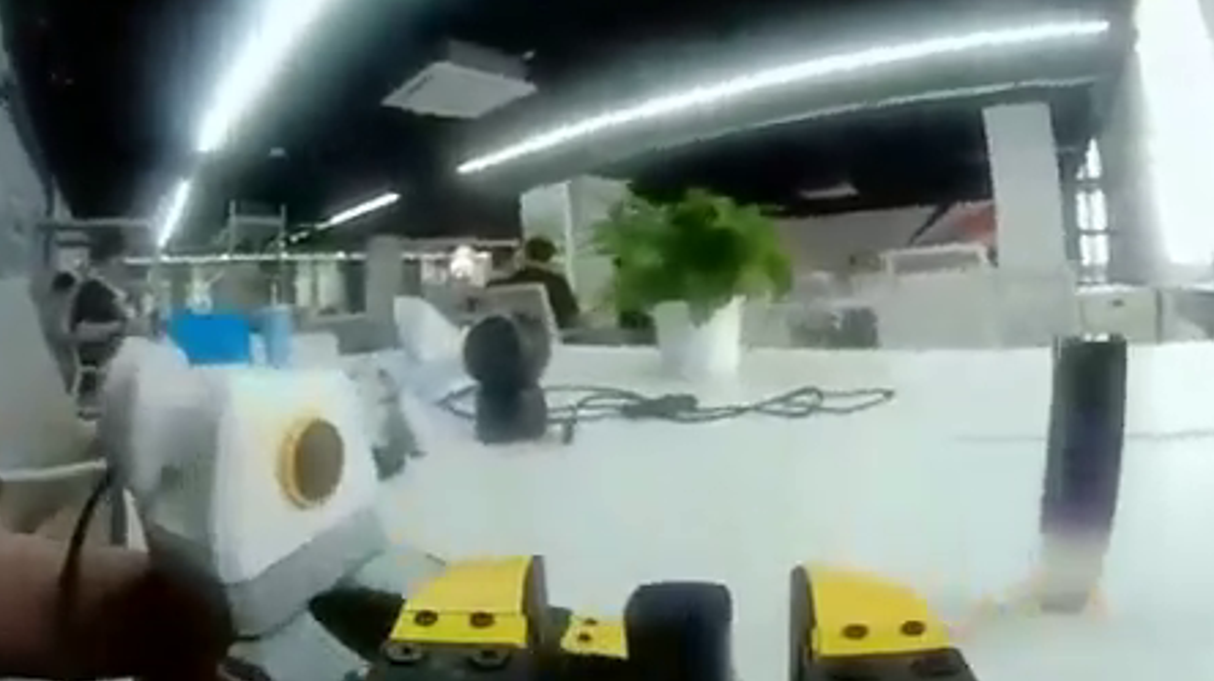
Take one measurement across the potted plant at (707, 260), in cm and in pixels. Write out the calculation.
Real size ≈ 23.8 cm
Edge pixels: (647, 310), (763, 214)
Size in pixels = √((763 − 647)² + (310 − 214)²) = 151 px
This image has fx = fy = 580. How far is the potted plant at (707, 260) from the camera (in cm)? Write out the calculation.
Depth = focal length × real size / size in pixels = 580 × 23.8 / 151 = 91.4 cm
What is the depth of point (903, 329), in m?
1.41
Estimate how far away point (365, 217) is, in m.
4.77
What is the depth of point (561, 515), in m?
0.37
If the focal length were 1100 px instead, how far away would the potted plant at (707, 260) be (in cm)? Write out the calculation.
Depth = focal length × real size / size in pixels = 1100 × 23.8 / 151 = 173.4 cm
